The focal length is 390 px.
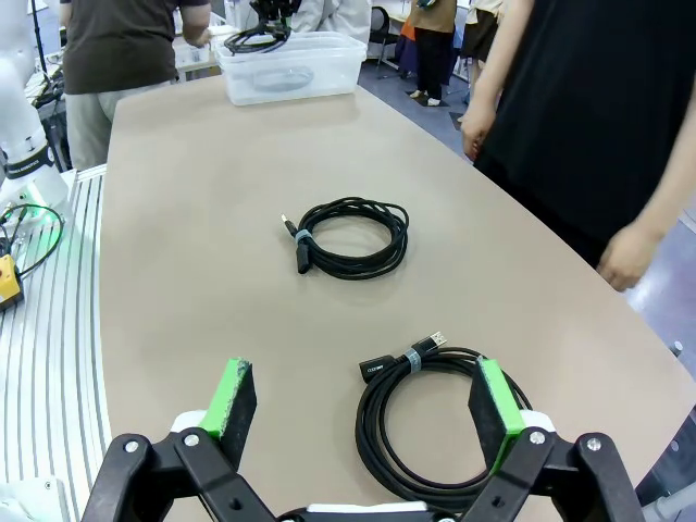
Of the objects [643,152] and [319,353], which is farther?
[643,152]

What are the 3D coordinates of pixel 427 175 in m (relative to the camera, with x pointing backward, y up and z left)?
(-0.608, 0.152, -0.124)

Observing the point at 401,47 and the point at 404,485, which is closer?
the point at 404,485

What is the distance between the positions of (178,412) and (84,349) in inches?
12.70

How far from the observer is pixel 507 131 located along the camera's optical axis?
0.670m

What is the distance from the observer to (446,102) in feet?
11.017

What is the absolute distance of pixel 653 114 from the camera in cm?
44.5

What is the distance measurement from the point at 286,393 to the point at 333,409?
44 millimetres

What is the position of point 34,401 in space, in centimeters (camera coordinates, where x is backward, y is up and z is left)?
(-42.6, -19.4, 46.9)

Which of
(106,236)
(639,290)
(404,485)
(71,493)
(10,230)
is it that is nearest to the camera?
(404,485)

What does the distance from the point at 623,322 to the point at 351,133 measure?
554 millimetres

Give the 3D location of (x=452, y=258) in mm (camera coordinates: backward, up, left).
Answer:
(-471, 16, -126)

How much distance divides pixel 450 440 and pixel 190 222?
1.352ft

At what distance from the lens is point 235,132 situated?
0.698m

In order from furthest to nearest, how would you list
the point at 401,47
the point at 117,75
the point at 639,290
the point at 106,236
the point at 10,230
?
1. the point at 401,47
2. the point at 639,290
3. the point at 117,75
4. the point at 10,230
5. the point at 106,236

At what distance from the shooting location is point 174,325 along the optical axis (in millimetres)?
377

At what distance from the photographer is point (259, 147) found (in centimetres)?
65.1

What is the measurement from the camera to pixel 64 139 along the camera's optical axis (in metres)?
1.890

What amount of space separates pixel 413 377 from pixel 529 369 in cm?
12.1

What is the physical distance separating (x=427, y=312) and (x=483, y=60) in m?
2.803

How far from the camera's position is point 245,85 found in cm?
74.1

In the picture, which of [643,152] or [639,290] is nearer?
[643,152]

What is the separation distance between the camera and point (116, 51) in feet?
2.965
